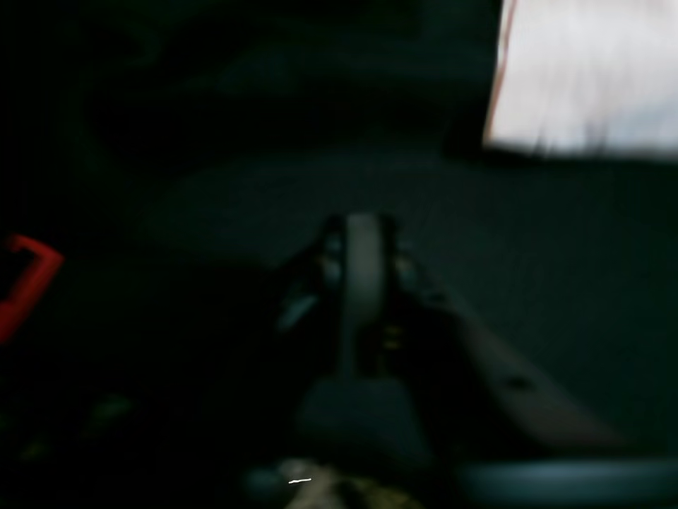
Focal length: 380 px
Not the pixel distance, the real one: how far is the point at (172, 213) from the red clamp at (18, 290)?
a: 179 mm
b: 94 mm
c: 26 mm
d: 49 mm
-> b
distance from the point at (501, 365) to the point at (549, 153)?
a: 120 mm
b: 24 mm
c: 41 mm
d: 70 mm
-> a
Depth-wise, which is further back, the red clamp at (18, 290) or the point at (494, 121)?
a: the red clamp at (18, 290)
b: the point at (494, 121)
-> a
distance the point at (652, 244) and the point at (519, 112)
a: 297 mm
b: 183 mm
c: 70 mm
d: 113 mm
-> c
